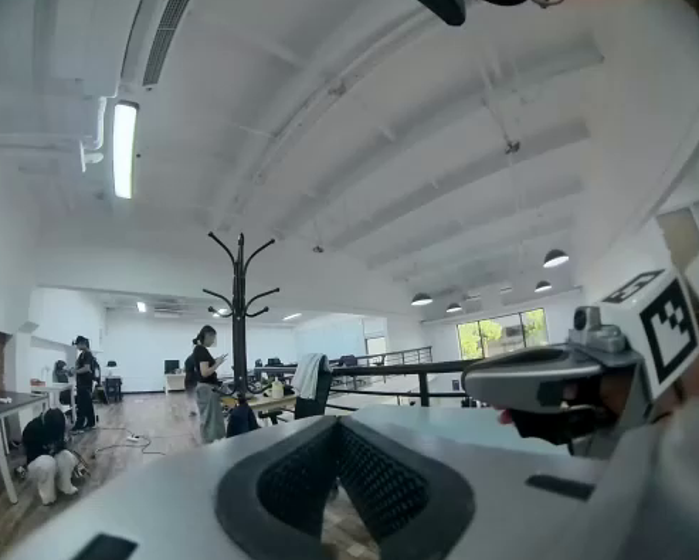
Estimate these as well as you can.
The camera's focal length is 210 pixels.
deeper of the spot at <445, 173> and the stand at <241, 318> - the spot at <445, 173>
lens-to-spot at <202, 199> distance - 2.6 m
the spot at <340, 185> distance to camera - 3.1 m
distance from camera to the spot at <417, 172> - 3.1 m
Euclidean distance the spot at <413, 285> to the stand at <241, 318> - 6.0 m
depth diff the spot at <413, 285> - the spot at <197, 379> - 4.5 m
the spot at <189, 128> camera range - 1.7 m
